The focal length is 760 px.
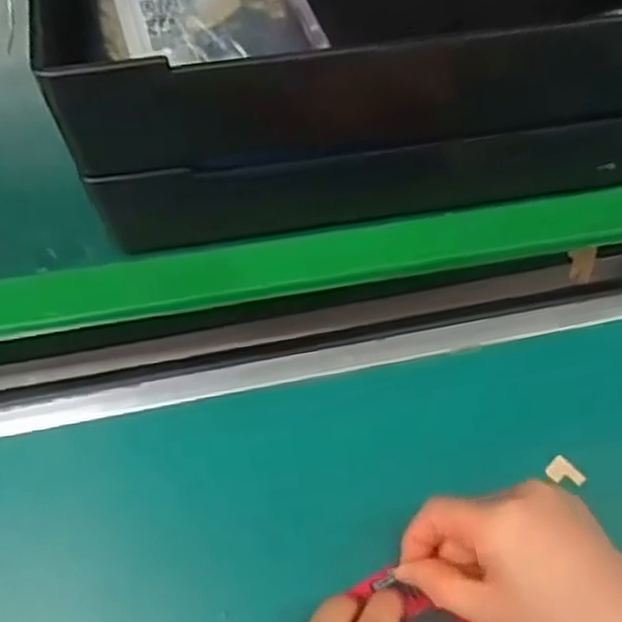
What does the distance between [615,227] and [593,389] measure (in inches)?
14.00

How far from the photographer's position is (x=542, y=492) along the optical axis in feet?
1.04

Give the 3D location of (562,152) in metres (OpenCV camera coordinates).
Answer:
(0.110, -0.069, 0.330)

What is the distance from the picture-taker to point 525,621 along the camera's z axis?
12.24 inches

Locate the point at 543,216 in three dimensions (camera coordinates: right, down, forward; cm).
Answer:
(12.7, -5.1, 41.2)

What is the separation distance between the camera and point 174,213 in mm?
323

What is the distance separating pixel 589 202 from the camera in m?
0.40

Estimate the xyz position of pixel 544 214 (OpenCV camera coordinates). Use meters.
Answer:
(0.127, -0.052, 0.412)

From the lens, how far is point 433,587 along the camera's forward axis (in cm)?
34.5

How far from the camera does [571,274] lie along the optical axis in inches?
17.44

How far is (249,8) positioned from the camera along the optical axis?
0.28 m

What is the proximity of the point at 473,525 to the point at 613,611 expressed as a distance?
6.3cm

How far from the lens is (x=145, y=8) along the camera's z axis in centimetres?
28.4

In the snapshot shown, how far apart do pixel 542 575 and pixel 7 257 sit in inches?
10.12

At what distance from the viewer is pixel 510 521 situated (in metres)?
0.31
